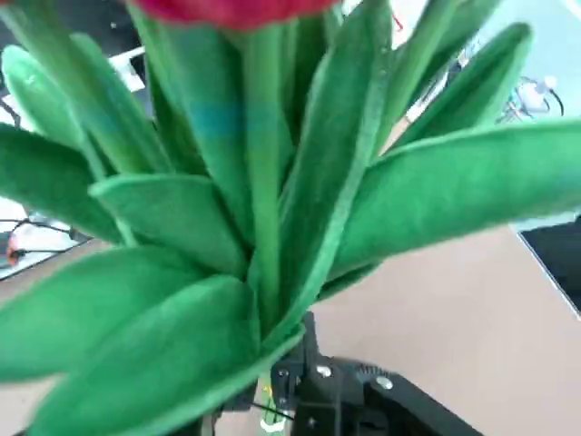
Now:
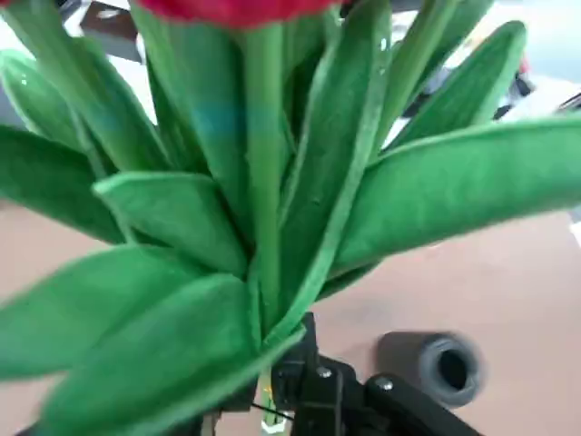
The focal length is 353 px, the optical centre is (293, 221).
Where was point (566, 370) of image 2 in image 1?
[510, 329]
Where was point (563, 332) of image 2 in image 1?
[498, 291]
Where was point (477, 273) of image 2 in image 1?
[397, 261]
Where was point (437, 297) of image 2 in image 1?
[362, 302]
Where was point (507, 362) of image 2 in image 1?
[453, 344]
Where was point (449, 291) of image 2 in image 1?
[373, 290]
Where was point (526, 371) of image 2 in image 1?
[473, 347]
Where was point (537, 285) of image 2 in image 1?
[460, 251]
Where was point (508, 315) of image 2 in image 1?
[440, 294]
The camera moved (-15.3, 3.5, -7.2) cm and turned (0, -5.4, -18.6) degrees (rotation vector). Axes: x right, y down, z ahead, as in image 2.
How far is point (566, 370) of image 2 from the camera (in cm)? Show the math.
In image 1: (510, 329)
Lens distortion: small
Without the rotation = (510, 329) rotated by (0, 5.4, 18.6) degrees = (508, 408)
Disparity in x = 508 - 566 = -58 px
Pixels from centre = 508 - 293 = 215 px
Depth = (focal length · move right - pixels from centre · move ahead) / disparity = (353 · (-15.3) - 215 · (-7.2)) / (-58) = (-5400.9 - (-1548)) / (-58) = -3852.9 / (-58) = 66.4 cm
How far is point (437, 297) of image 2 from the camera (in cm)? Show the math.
In image 1: (362, 302)
Lens distortion: small
Without the rotation = (362, 302) rotated by (0, 5.4, 18.6) degrees = (366, 327)
Disparity in x = 366 - 437 = -71 px
Pixels from centre = 366 - 293 = 73 px
Depth = (focal length · move right - pixels from centre · move ahead) / disparity = (353 · (-15.3) - 73 · (-7.2)) / (-71) = (-5400.9 - (-525.6)) / (-71) = -4875.3 / (-71) = 68.7 cm
